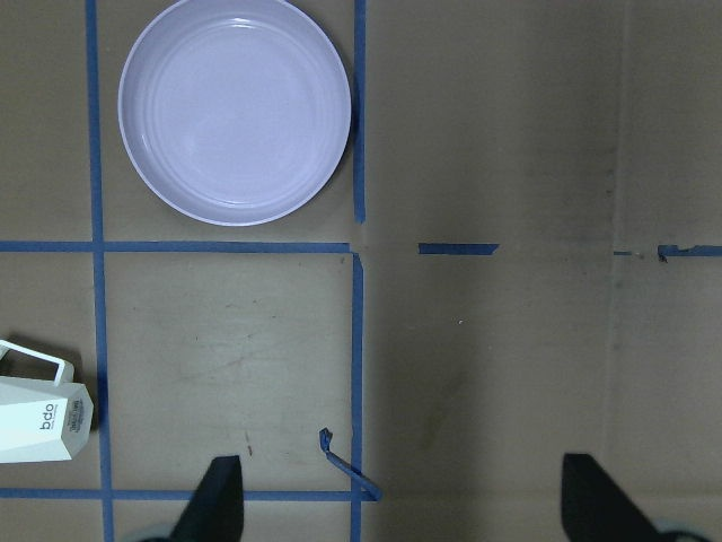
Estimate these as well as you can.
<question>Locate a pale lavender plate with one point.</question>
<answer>(234, 110)</answer>
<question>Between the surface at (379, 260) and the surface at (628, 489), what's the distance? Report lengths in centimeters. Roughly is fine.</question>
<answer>About 33 cm.</answer>
